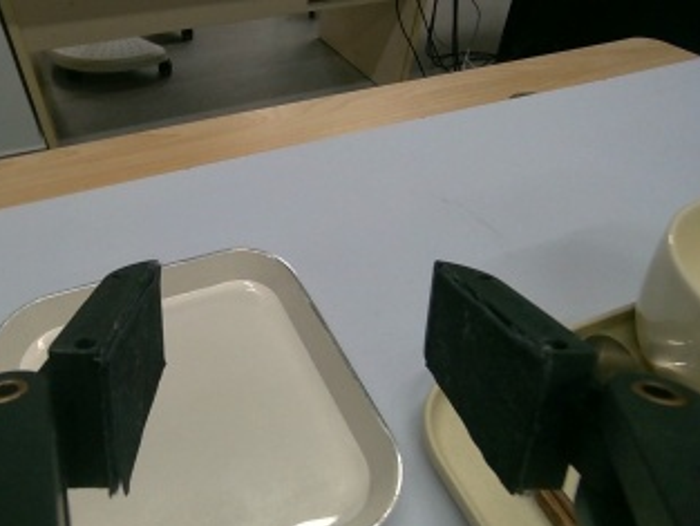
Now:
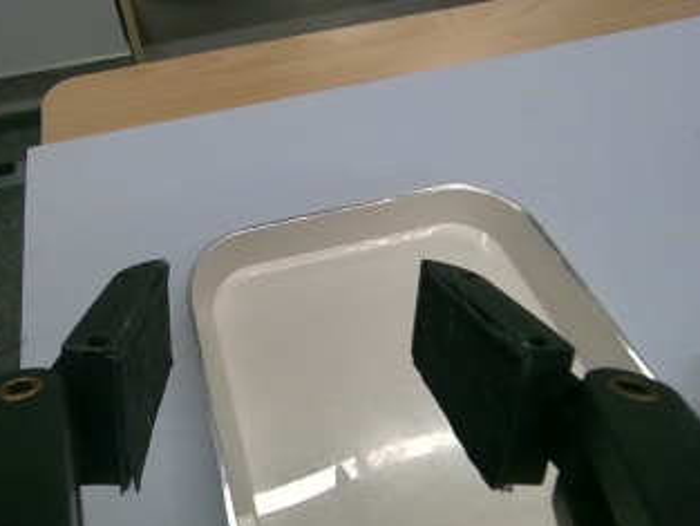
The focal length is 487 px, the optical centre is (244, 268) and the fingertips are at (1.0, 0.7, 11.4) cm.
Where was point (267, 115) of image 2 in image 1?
[99, 198]
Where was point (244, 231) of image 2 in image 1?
[51, 296]
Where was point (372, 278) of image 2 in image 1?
[180, 329]
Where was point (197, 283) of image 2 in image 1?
[0, 346]
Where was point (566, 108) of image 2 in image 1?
[346, 183]
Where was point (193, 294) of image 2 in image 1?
out of view
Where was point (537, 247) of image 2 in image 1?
[296, 293]
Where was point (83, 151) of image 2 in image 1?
out of view
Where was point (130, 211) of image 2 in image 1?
out of view
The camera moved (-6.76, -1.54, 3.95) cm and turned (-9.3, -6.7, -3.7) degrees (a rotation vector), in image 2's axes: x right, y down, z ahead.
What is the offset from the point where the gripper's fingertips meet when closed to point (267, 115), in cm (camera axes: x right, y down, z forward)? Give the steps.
Match in image 1: (99, 198)
Lens distortion: small
Without the rotation = (99, 198) rotated by (9.3, 6.7, 3.7) degrees = (162, 110)
Disparity in x = 162 - 267 = -105 px
Pixels from centre = 162 - 244 = -82 px
Depth = (focal length × move right - pixels from centre × move ahead) / disparity = (487 × (-6.76) - (-82) × 3.95) / (-105) = (-3292.12 - (-323.9)) / (-105) = -2968.22 / (-105) = 28.3 cm
Right of the camera = (x - centre x) × depth / focal length = (267 - 244) × 28.3 / 487 = 1.3 cm
Down from the camera = (y - centre y) × depth / focal length = (115 - 268) × 28.3 / 487 = -8.9 cm
Offset = (right, down, depth) - fingertips = (1.3, -8.9, 28.3) - (1.0, 0.7, 11.4) = (0.3, -9.6, 16.9) cm
Between the fingers? no
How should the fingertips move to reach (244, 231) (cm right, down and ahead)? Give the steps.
Match in image 1: (51, 296)
Lens distortion: small
Without the rotation = (51, 296) rotated by (9.3, 6.7, 3.7) degrees = (115, 207)
Disparity in x = 115 - 244 = -129 px
Pixels from centre = 115 - 244 = -129 px
Depth = (focal length × move right - pixels from centre × move ahead) / disparity = (487 × (-6.76) - (-129) × 3.95) / (-129) = (-3292.12 - (-509.55)) / (-129) = -2782.57 / (-129) = 21.6 cm
Right of the camera = (x - centre x) × depth / focal length = (244 - 244) × 21.6 / 487 = 0.0 cm
Down from the camera = (y - centre y) × depth / focal length = (231 - 268) × 21.6 / 487 = -1.6 cm
Offset = (right, down, depth) - fingertips = (0.0, -1.6, 21.6) - (1.0, 0.7, 11.4) = (-1.0, -2.3, 10.2) cm
Between the fingers? no
